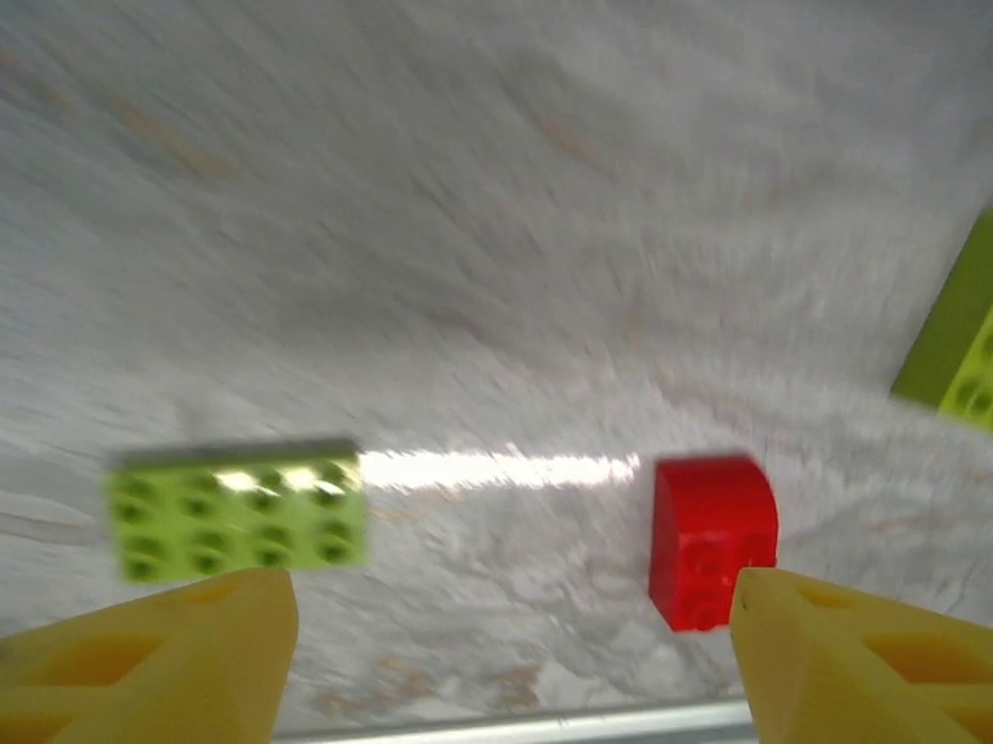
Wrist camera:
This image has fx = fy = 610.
<question>For someone facing the camera, would it be right to tell them the red lego at pixel <712, 540> is on their right compared to the lime green lego at pixel <236, 507>?</question>
<answer>no</answer>
<question>With the camera held level facing south, which way from centre lies the lime green lego at pixel <236, 507>, west or east?</question>
<answer>east</answer>
<question>If grasping right here misses the red lego at pixel <712, 540>, should the retry be further to the right or left in the camera view?</question>
<answer>right</answer>
